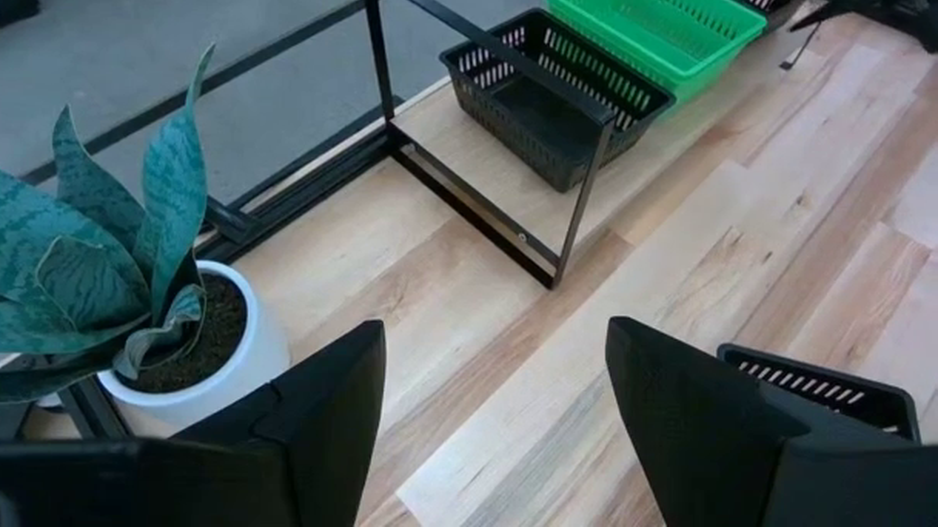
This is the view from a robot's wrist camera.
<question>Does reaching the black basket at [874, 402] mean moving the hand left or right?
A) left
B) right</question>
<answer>B</answer>
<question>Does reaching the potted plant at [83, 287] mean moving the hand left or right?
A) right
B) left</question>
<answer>B</answer>
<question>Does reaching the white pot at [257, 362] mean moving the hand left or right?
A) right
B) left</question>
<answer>B</answer>
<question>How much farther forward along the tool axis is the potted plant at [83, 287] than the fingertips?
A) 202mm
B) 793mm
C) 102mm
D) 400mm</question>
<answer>C</answer>
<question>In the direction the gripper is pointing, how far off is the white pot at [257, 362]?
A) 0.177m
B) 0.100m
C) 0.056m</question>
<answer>A</answer>
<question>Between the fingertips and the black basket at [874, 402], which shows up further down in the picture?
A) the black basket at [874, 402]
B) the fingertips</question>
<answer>A</answer>
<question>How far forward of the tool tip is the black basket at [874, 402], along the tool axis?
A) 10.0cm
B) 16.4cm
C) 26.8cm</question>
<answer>B</answer>
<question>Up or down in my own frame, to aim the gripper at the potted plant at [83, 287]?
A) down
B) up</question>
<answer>A</answer>
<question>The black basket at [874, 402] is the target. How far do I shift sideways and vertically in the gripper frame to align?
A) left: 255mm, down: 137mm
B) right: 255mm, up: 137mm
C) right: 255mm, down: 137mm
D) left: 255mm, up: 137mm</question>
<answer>C</answer>
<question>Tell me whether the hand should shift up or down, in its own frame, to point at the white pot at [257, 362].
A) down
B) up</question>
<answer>A</answer>
